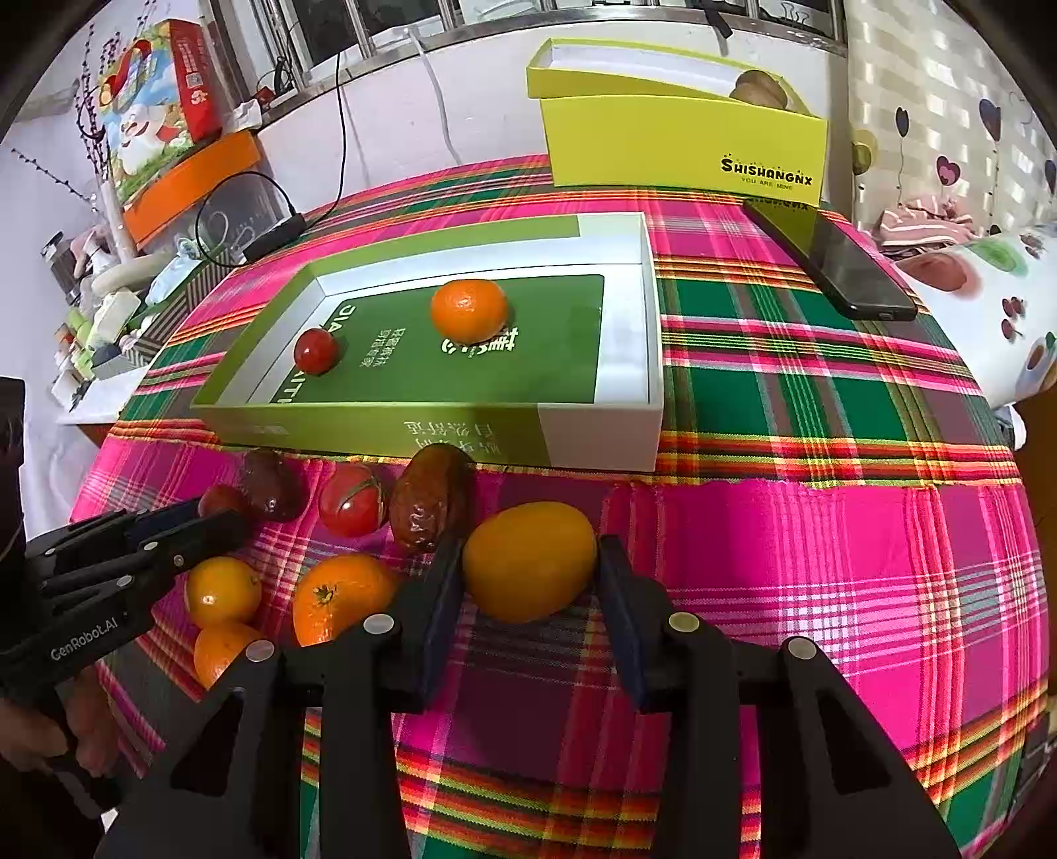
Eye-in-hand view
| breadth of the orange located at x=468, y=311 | 37 millimeters |
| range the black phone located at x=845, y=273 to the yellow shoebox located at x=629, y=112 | 229 millimeters |
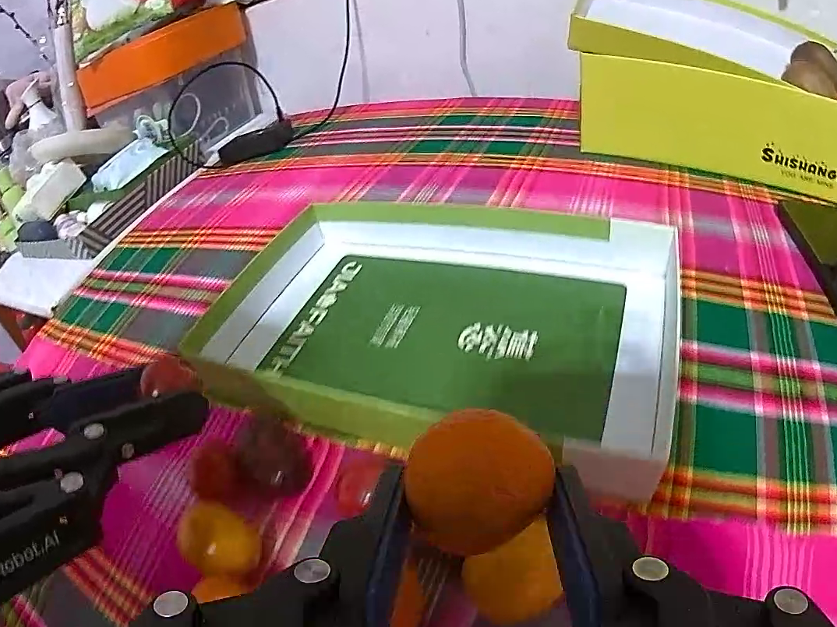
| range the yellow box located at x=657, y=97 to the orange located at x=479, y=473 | 370 millimeters |
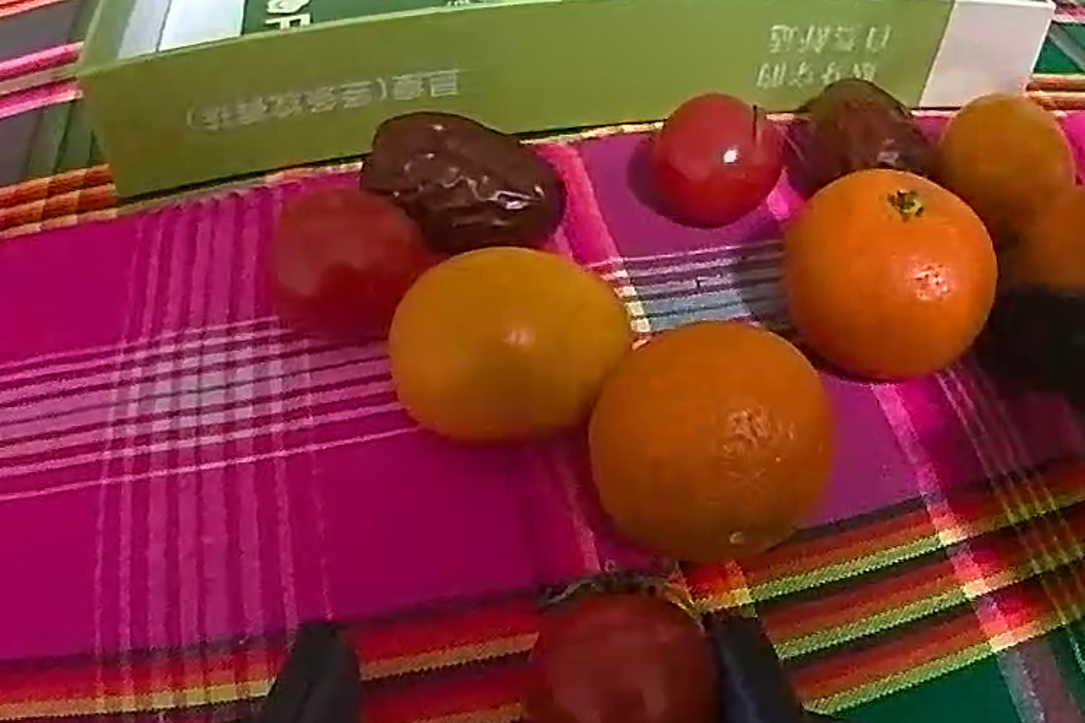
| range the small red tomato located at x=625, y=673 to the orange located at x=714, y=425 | 35 millimeters |
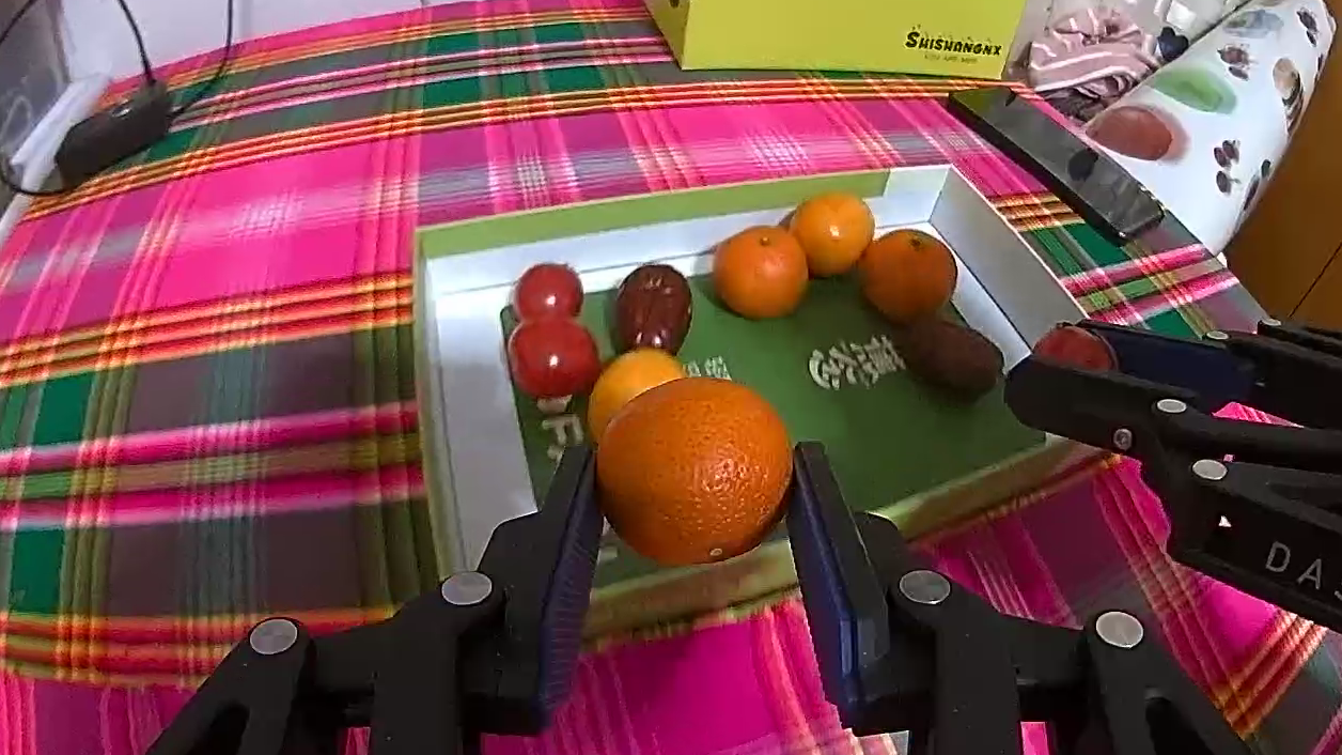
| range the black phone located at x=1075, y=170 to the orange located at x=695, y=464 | 378 millimeters |
